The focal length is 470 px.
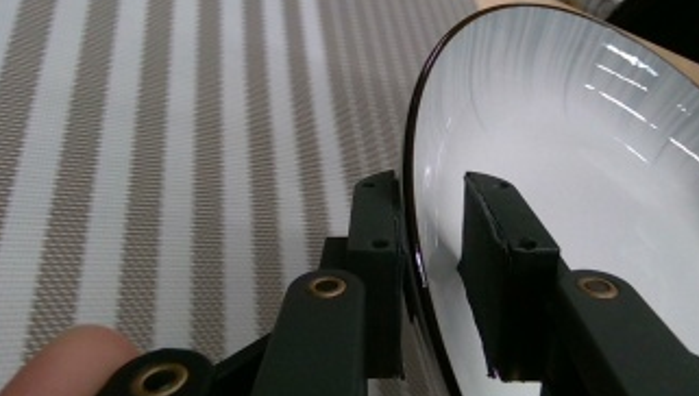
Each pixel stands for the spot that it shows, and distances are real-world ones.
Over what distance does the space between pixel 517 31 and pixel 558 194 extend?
0.059 metres

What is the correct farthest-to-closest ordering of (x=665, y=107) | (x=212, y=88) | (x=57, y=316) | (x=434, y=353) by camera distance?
(x=212, y=88)
(x=665, y=107)
(x=57, y=316)
(x=434, y=353)

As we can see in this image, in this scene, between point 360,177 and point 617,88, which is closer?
point 617,88

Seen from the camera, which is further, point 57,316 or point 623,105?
point 623,105

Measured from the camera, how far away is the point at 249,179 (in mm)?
202

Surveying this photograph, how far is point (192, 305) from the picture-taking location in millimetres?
168

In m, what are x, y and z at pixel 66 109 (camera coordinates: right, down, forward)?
(-0.105, -0.033, 0.184)

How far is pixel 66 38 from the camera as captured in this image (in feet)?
0.648

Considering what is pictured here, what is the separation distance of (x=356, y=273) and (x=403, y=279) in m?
0.010

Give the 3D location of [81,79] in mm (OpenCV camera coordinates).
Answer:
(-104, -46, 192)

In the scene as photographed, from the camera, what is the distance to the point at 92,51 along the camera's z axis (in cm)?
20.0

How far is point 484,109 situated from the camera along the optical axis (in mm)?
157

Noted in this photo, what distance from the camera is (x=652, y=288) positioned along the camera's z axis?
6.22 inches

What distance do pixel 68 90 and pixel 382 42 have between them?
0.570 ft

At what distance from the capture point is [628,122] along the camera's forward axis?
17.3cm

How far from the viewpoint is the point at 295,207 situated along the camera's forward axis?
0.671ft

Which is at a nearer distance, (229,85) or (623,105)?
(623,105)

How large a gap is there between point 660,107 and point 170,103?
19.8 centimetres

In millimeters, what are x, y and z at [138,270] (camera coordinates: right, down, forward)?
(-71, 25, 166)

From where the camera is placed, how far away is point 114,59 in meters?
0.202

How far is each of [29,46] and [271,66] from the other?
0.320 feet

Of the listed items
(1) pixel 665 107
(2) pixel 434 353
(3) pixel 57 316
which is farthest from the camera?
(1) pixel 665 107

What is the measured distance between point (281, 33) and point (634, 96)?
17.5cm
